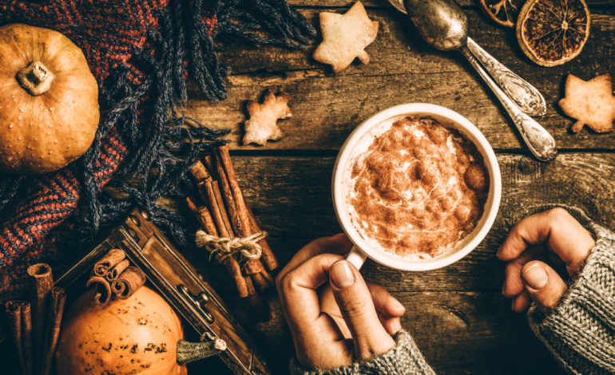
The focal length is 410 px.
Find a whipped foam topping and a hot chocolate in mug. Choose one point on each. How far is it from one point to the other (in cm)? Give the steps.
Whipped foam topping: at (414, 187), depth ≈ 24.7 cm
Hot chocolate in mug: at (363, 138), depth ≈ 25.0 cm
Gap in the image plane ≈ 4.3 cm
Depth gap = 25.0 - 24.7 = 0.3 cm
Total distance = sqrt(gap in the image plane^2 + depth gap^2) = sqrt(4.3^2 + 0.3^2) = 4.3 cm
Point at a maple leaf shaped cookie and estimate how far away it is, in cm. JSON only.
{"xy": [266, 118], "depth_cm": 28.8}
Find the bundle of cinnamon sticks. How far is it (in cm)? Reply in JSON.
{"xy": [231, 221], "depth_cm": 28.2}
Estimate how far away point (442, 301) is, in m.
0.306
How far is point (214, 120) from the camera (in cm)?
29.5
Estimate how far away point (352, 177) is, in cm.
25.2
